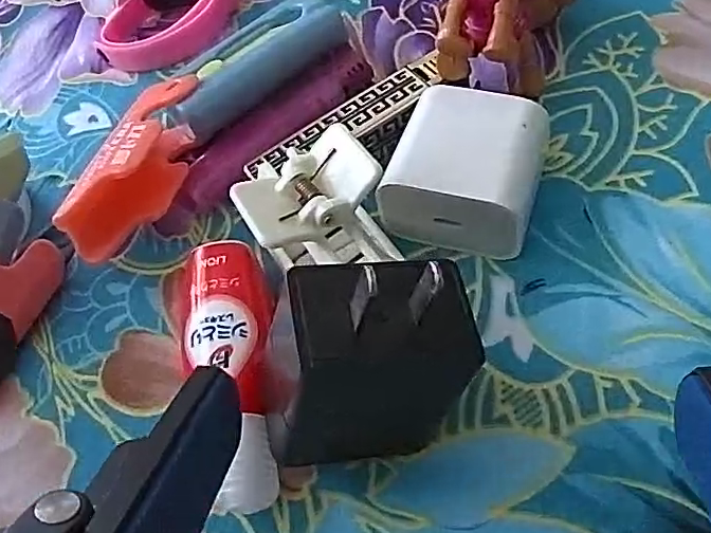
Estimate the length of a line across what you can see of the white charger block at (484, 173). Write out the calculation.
Real size: about 4.1 cm
Endpoints: (394, 151), (536, 186)
Size in pixels = sqrt((536 - 394)^2 + (186 - 151)^2) = 146 px
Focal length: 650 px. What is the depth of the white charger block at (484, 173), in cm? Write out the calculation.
Distance = focal length * real size / size in pixels = 650 * 4.1 / 146 = 18.3 cm
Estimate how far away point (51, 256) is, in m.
0.18
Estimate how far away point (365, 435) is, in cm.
14.3
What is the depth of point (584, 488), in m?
0.15
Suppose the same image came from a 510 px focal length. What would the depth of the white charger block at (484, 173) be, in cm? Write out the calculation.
Distance = focal length * real size / size in pixels = 510 * 4.1 / 146 = 14.3 cm
